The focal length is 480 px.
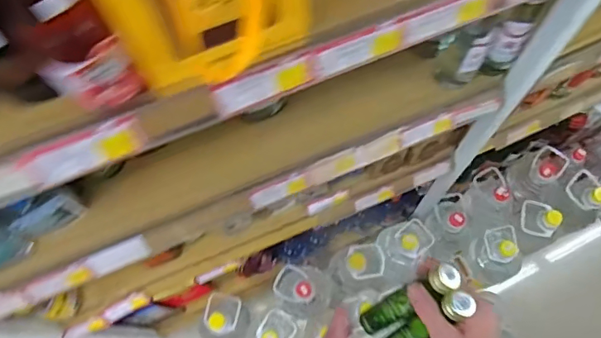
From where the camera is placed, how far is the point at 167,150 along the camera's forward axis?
0.72 meters

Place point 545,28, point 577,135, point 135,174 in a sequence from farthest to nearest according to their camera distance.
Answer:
point 577,135, point 135,174, point 545,28

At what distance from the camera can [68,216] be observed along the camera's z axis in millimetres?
680

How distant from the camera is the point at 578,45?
2.442ft

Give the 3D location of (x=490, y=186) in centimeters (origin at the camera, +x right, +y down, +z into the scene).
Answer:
(54.6, 5.0, 135.8)

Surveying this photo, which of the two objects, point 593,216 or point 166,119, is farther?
point 593,216

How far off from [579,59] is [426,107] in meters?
0.25

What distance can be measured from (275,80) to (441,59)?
0.35m

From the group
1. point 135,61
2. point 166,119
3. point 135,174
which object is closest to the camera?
point 135,61

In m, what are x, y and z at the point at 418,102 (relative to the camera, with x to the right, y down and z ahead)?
(0.186, -0.106, 0.753)

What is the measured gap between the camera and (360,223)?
1.50m

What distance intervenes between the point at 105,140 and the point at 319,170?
14.28 inches

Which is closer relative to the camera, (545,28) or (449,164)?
(545,28)

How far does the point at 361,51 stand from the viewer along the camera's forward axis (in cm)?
44.9

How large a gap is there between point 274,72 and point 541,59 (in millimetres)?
395

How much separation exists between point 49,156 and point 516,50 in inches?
23.21

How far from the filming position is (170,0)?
0.33m

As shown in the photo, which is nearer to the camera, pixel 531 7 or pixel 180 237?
pixel 531 7

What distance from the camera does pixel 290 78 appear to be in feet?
1.44

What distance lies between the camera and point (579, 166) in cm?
137.1

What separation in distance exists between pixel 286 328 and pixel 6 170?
1004 millimetres

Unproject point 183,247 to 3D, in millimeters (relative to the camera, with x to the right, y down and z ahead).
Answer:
(-236, 159, 973)

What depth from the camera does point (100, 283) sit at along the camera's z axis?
955 millimetres
